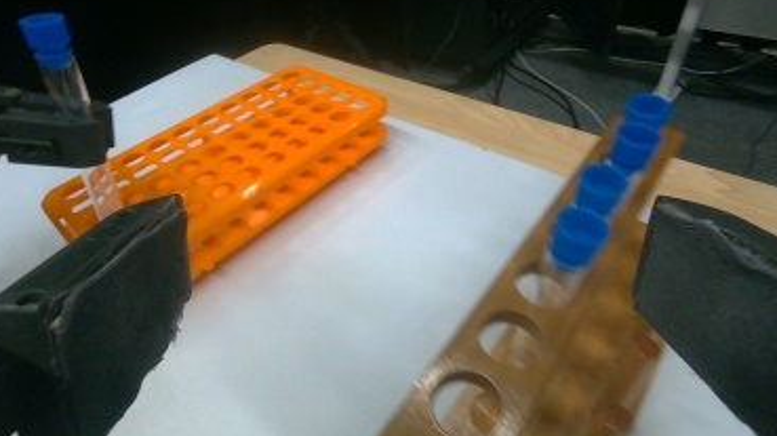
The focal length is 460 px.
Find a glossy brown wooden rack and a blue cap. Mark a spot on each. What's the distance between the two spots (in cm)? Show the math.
Glossy brown wooden rack: pixel (540, 373), depth ≈ 15.3 cm
Blue cap: pixel (582, 230), depth ≈ 15.4 cm
Gap in the image plane ≈ 5.0 cm
Depth gap = 15.4 - 15.3 = 0.1 cm
Distance = √(gap in the image plane² + depth gap²) = √(5.0² + 0.1²) = 5.0 cm
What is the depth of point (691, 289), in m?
0.07
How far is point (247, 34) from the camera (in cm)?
148.0
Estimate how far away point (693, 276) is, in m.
0.07
